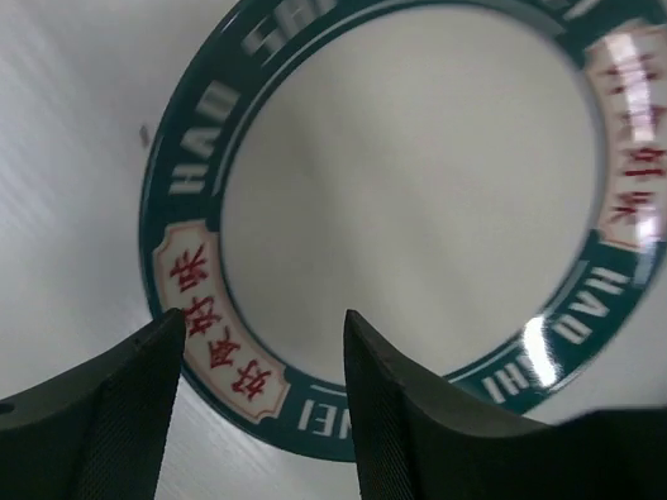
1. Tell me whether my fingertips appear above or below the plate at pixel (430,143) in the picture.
below
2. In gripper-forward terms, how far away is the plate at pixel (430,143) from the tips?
7.2 centimetres
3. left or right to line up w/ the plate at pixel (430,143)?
right
